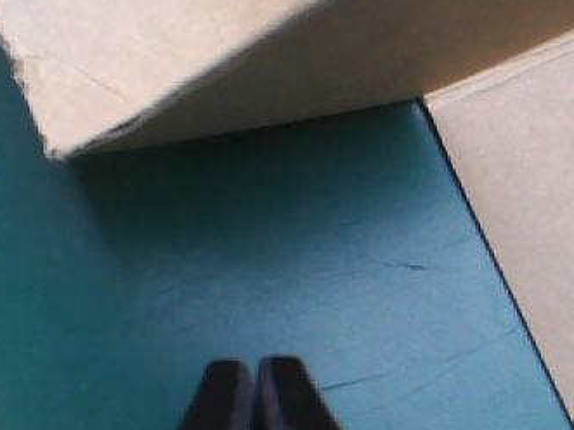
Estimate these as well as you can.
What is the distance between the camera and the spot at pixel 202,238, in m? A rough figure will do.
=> 0.21 m
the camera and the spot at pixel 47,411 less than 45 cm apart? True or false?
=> true
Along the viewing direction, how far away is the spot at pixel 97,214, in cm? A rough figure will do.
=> 21 cm
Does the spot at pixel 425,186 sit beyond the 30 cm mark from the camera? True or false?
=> false
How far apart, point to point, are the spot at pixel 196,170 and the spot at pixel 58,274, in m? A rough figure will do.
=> 0.04 m
